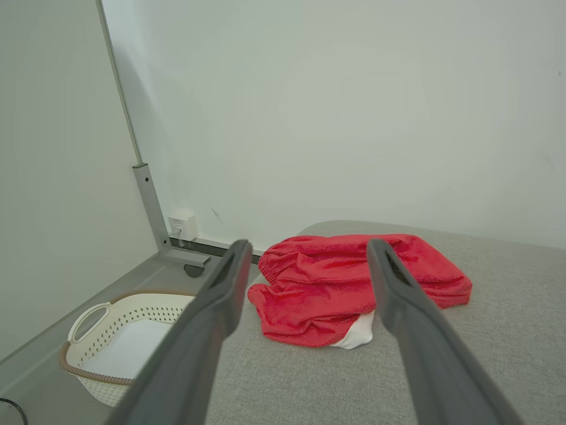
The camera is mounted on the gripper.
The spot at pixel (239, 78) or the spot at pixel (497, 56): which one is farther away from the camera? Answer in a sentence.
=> Of the pair the spot at pixel (239, 78) and the spot at pixel (497, 56), the one farther out is the spot at pixel (239, 78).
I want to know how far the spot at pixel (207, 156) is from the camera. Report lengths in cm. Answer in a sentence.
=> The camera is separated from the spot at pixel (207, 156) by 90.3 cm.
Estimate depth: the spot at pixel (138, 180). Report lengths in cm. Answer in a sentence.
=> The camera is separated from the spot at pixel (138, 180) by 86.3 cm.
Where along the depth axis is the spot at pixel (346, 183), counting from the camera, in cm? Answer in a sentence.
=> In camera coordinates, the spot at pixel (346, 183) has a depth of 74.6 cm.
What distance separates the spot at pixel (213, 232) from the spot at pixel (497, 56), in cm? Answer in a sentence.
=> Measured point to point, the spot at pixel (213, 232) and the spot at pixel (497, 56) are 90.6 cm apart.
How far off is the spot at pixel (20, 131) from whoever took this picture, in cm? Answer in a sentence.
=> From the lens, the spot at pixel (20, 131) is about 59.9 cm away.
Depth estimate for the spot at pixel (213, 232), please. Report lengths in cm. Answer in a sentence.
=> The spot at pixel (213, 232) has a depth from the camera of 102.7 cm.
